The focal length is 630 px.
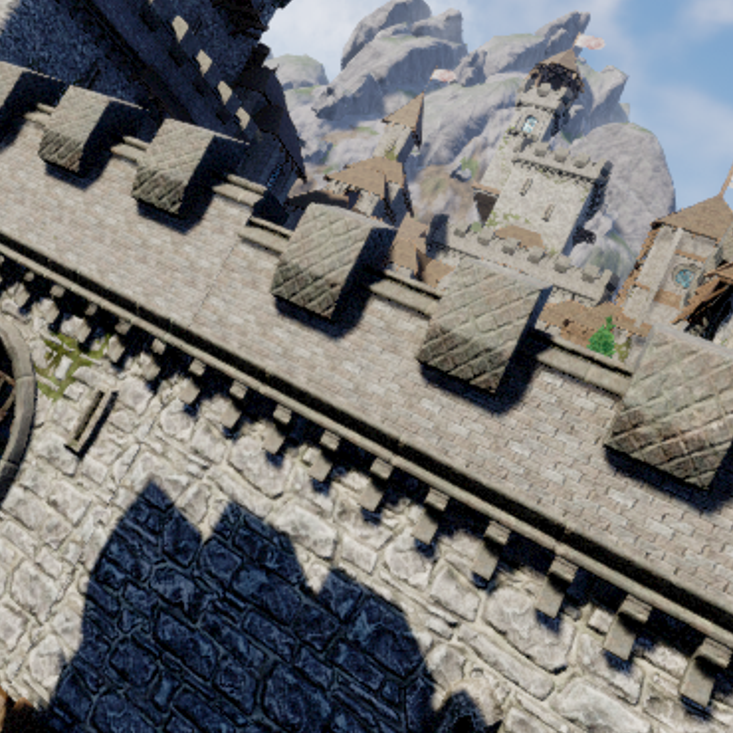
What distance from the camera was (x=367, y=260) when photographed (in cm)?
1139

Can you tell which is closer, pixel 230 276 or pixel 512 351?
pixel 512 351

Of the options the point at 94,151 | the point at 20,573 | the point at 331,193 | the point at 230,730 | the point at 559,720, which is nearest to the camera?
the point at 559,720

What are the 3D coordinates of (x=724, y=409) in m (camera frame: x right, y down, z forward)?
(4.78, 0.51, 9.28)

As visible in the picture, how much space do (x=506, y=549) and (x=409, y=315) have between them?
157 inches

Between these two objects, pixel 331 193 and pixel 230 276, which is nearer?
pixel 230 276

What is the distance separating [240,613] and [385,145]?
67.2 metres

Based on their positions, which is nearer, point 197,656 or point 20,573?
point 197,656

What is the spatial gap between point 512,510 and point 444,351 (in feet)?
8.48

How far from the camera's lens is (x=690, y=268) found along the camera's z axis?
1966 inches

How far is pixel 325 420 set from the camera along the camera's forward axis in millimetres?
11085

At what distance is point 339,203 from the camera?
2309 inches

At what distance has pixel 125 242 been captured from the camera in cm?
1273

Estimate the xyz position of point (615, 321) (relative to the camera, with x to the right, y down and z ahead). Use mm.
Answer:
(18447, -3630, 49980)

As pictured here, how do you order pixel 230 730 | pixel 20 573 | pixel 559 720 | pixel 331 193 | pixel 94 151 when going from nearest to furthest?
pixel 559 720
pixel 230 730
pixel 20 573
pixel 94 151
pixel 331 193

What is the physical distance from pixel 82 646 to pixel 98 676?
0.60 m

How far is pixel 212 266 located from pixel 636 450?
790 centimetres

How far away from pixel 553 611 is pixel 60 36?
102ft

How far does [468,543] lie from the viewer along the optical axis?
10606mm

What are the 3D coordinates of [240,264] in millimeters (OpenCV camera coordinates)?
(-2471, -2015, 12026)

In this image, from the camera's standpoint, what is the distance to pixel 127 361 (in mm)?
12672

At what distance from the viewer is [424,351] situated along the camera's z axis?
10.5 m

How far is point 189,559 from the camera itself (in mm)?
11549
